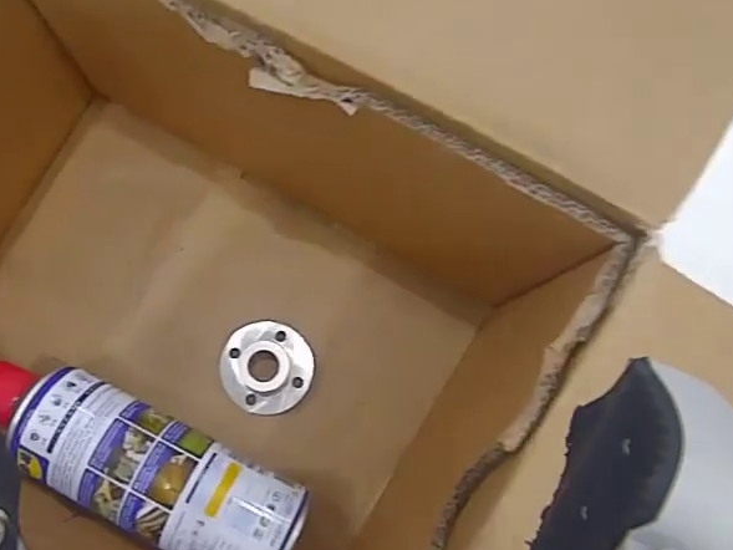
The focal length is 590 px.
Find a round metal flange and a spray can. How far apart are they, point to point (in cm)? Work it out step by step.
Round metal flange: pixel (266, 367), depth ≈ 35.9 cm
Spray can: pixel (159, 478), depth ≈ 29.5 cm
Offset across the image ≈ 7.3 cm
Depth offset = 35.9 - 29.5 = 6.4 cm
Straight-line distance = sqrt(offset across the image^2 + depth offset^2) = sqrt(7.3^2 + 6.4^2) = 9.7 cm
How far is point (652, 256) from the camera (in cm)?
20.6
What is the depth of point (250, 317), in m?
0.364
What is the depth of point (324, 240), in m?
0.367
